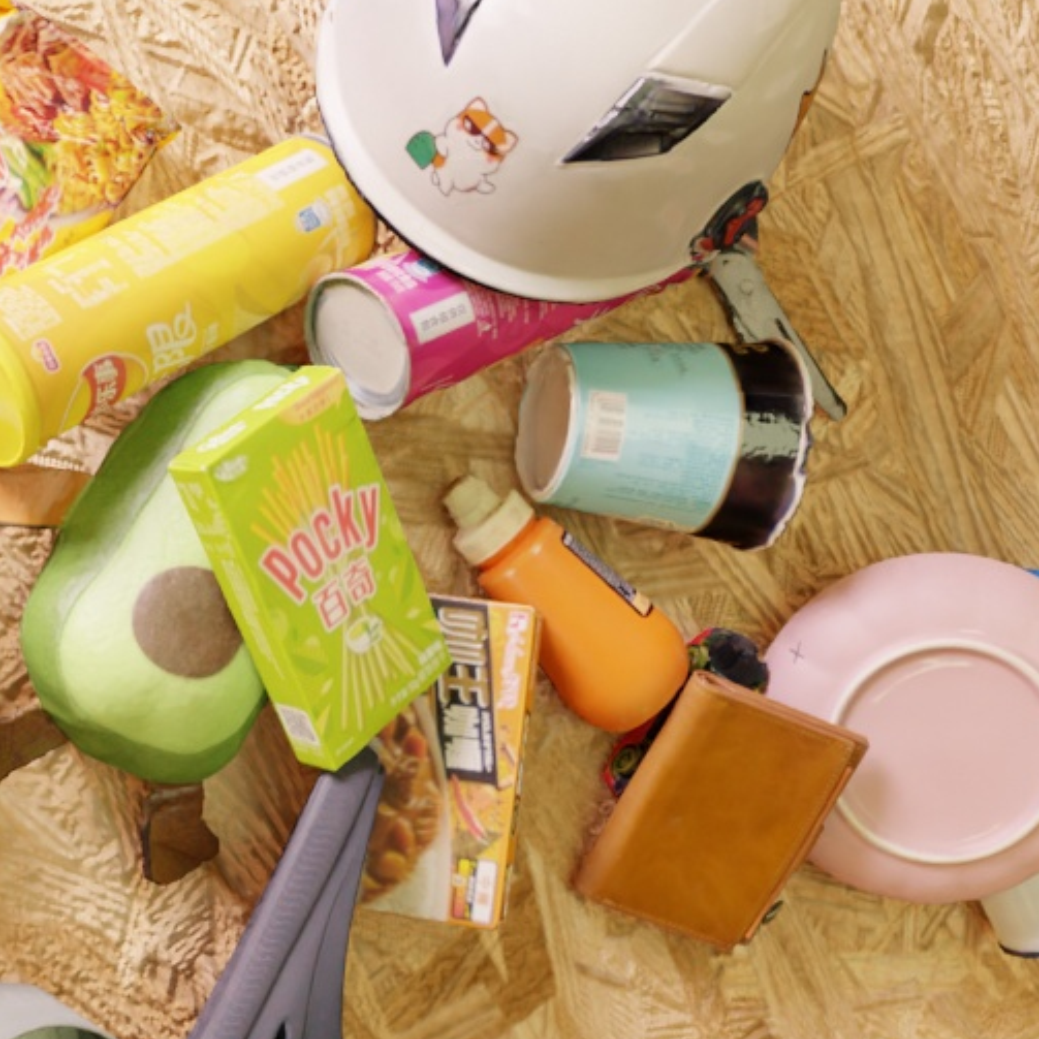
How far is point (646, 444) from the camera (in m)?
0.88
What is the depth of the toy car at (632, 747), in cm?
97.5
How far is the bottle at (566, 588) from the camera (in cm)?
93.6
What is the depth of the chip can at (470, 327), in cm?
89.7
